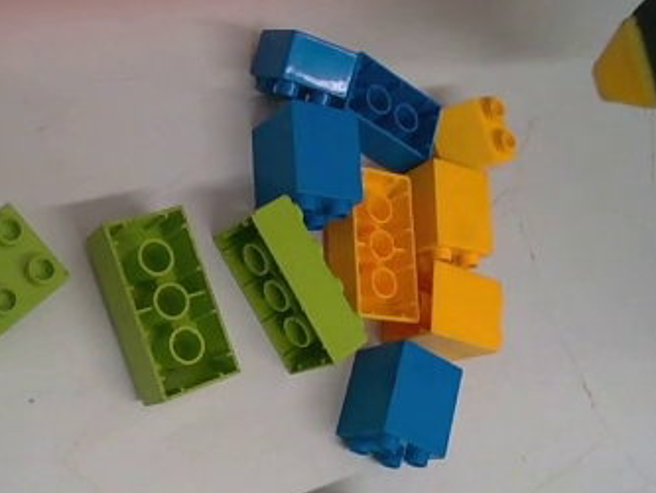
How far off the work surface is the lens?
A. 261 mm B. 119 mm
A. 261 mm

